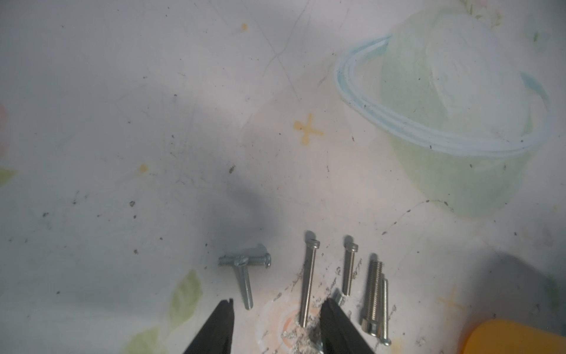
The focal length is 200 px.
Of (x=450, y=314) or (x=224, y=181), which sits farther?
(x=450, y=314)

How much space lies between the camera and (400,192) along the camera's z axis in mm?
165

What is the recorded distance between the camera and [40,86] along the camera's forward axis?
111 millimetres

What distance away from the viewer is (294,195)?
142 millimetres

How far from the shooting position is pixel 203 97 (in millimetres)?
132

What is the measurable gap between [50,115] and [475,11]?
36.8 cm

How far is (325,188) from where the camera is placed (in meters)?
0.149

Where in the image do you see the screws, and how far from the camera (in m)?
(349,267), 0.147 m

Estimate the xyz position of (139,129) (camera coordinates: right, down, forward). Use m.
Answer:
(-0.083, -0.034, 0.121)

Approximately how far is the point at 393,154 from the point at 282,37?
4.91 inches

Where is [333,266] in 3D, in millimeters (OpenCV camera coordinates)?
(41, 53, 145)

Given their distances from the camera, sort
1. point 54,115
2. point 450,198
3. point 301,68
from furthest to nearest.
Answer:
point 450,198, point 301,68, point 54,115

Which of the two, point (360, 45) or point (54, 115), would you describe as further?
point (360, 45)

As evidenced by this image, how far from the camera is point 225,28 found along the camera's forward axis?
13.9 centimetres

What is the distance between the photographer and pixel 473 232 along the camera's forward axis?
0.182 metres

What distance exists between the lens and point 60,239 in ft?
0.354

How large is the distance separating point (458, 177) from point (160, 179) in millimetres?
246

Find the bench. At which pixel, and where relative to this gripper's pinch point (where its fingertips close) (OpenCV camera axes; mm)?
[153, 122], offset (-77, -89, 28)

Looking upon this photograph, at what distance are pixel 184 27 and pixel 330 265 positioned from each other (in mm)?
184
